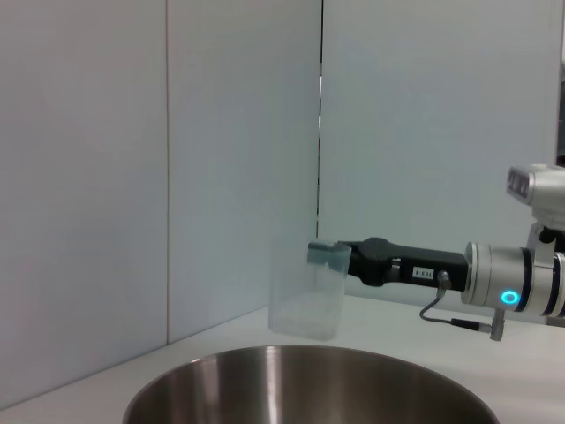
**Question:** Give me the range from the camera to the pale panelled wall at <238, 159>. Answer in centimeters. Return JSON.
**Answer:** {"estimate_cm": 81.3}

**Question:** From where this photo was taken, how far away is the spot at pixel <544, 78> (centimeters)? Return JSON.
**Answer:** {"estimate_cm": 81.5}

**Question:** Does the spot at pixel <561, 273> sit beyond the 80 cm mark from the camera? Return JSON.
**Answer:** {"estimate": false}

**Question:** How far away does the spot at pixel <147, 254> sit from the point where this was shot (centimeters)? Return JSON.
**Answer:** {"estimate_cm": 66.3}

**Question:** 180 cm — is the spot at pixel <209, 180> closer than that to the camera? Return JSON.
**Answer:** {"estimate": true}

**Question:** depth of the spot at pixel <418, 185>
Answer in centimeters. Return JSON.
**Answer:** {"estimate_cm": 93.1}

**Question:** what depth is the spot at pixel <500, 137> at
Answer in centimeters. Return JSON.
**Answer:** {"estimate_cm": 85.5}

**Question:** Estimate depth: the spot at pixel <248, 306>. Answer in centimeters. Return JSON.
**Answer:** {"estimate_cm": 85.6}

